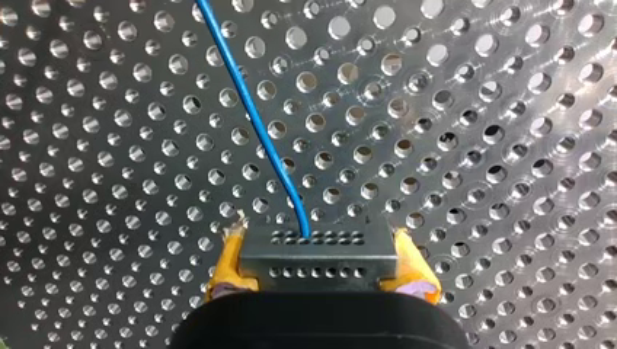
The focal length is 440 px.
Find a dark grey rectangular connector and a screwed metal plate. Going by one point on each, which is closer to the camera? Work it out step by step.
Dark grey rectangular connector: pixel (341, 261), depth ~ 11.4 cm
Screwed metal plate: pixel (438, 102), depth ~ 20.1 cm
Comparison: 11.4 < 20.1
Closer: dark grey rectangular connector
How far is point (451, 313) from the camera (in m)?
0.246
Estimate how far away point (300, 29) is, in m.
0.198
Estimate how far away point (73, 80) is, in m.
0.228
